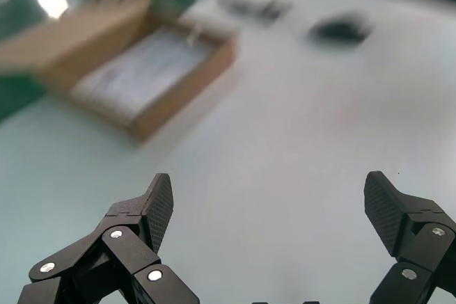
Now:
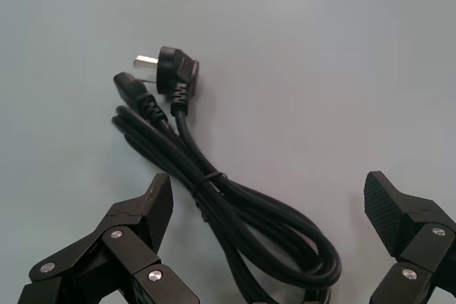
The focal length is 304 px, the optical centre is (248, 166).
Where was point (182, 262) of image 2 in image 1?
out of view
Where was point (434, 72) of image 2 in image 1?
[332, 265]
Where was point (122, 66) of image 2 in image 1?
out of view
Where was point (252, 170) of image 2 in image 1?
out of view
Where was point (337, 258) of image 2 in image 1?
out of view
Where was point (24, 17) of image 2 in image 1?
out of view
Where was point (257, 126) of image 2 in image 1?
out of view
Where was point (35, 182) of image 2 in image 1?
out of view
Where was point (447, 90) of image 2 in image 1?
[345, 280]
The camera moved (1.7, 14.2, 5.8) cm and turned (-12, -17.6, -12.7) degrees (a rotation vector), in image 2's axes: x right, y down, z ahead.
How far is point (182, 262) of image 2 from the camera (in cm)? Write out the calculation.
In image 1: out of view, so can't triangulate
Estimated depth ≈ 20.5 cm
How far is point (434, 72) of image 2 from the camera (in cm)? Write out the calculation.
In image 1: (332, 265)
Lens distortion: small
Without the rotation = (332, 265) rotated by (12, 17.6, 12.7) degrees = (417, 234)
Disparity in y = 234 - 72 = 162 px
Pixels from centre = 234 - 166 = 68 px
Depth = (focal length × move down - pixels from centre × move ahead) / disparity = (304 × 14.2 - 68 × 5.8) / 162 = (4316.8 - 394.4) / 162 = 3922.4 / 162 = 24.2 cm
